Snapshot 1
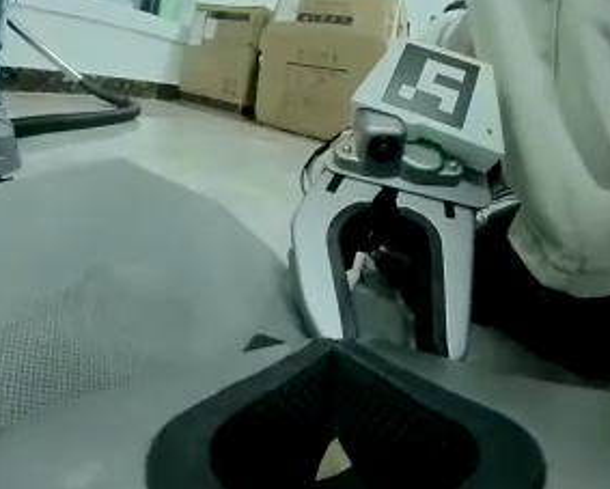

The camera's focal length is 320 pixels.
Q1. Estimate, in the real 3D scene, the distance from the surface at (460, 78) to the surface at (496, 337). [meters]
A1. 0.22

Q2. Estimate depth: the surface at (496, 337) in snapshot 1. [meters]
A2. 0.26

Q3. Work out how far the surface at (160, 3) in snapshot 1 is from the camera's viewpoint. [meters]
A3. 1.46

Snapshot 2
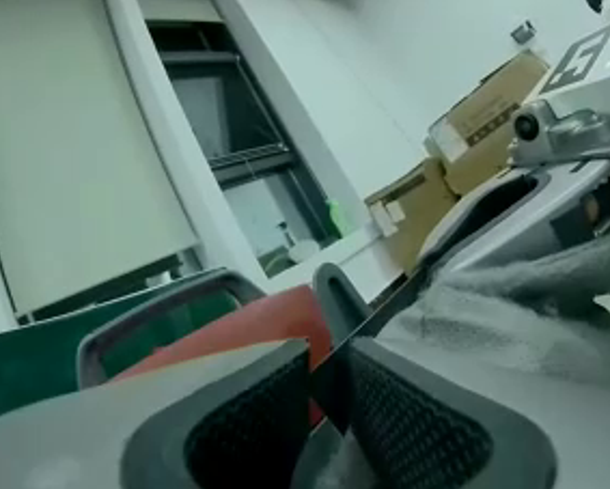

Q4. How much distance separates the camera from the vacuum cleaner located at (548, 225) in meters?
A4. 0.13

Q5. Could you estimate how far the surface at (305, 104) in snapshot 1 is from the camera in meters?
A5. 1.23

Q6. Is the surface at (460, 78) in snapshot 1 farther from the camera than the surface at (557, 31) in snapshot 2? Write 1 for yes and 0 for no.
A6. 0

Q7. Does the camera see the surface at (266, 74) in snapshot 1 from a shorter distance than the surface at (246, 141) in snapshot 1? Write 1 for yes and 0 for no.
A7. 0

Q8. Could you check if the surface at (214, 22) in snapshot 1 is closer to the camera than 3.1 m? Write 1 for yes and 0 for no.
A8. 1

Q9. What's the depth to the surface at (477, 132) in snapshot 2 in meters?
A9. 1.09

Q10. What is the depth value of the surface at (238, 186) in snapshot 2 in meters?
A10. 1.83

